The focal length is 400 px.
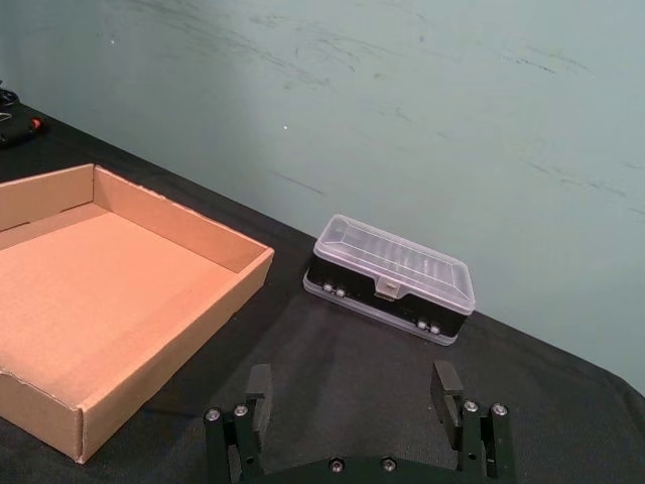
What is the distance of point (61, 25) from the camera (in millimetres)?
810

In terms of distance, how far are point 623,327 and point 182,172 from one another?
86.6cm

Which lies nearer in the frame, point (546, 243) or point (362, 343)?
point (362, 343)

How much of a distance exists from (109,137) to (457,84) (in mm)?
731

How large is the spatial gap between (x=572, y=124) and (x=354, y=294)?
1.471 ft

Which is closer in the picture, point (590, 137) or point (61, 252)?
point (61, 252)

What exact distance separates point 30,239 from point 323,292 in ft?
0.811

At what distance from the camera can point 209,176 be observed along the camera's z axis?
0.822 m

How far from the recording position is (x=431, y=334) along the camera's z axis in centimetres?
37.1

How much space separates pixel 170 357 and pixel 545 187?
0.598 meters

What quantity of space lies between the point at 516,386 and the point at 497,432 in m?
0.270

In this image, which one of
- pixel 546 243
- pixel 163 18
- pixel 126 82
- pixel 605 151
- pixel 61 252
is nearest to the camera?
pixel 61 252

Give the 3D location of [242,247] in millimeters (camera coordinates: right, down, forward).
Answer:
(-71, 4, 358)

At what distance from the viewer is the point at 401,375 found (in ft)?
1.054

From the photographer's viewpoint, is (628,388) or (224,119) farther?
(224,119)

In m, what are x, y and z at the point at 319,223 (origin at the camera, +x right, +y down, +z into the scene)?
(-0.003, -0.038, 0.775)

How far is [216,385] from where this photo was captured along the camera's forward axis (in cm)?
25.7

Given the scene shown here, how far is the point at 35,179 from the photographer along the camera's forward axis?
1.069 feet

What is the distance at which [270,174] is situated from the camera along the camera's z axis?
0.771 m

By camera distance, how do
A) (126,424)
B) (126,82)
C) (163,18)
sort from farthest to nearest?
(126,82), (163,18), (126,424)

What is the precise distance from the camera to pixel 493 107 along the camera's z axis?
599mm

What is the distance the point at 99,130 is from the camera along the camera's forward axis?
2.878 feet

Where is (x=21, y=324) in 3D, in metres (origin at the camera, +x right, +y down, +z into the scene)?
(-0.190, 0.051, 0.248)
